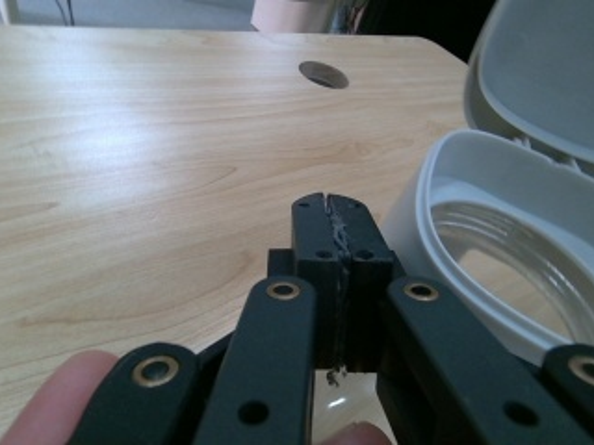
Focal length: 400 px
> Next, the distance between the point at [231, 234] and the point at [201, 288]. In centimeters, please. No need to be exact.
4 centimetres
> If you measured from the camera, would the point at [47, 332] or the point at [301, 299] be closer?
The point at [301, 299]
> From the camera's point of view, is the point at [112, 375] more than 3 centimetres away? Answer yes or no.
Yes
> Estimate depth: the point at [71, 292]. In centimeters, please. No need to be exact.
16 centimetres
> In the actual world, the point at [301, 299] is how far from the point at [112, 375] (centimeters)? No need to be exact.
3 centimetres
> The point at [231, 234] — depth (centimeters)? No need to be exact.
20 centimetres
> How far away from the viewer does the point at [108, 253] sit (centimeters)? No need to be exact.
18 centimetres
